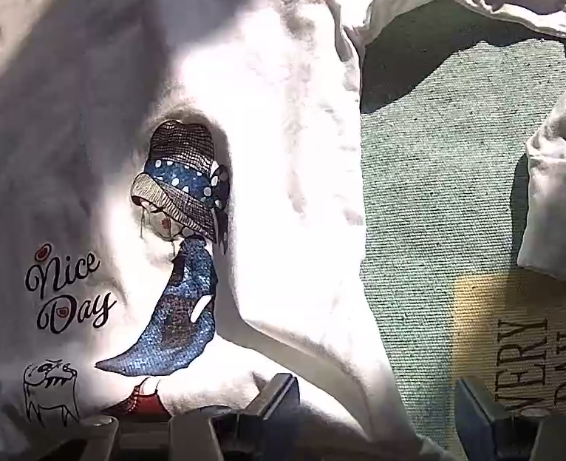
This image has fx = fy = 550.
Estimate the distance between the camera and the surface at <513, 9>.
26.0 centimeters

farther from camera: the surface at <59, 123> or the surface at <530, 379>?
the surface at <59, 123>

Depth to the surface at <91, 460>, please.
7.6 centimeters

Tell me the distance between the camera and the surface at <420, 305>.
24.4 centimeters

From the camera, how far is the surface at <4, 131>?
37.3 centimeters

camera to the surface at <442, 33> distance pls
27.5 centimeters

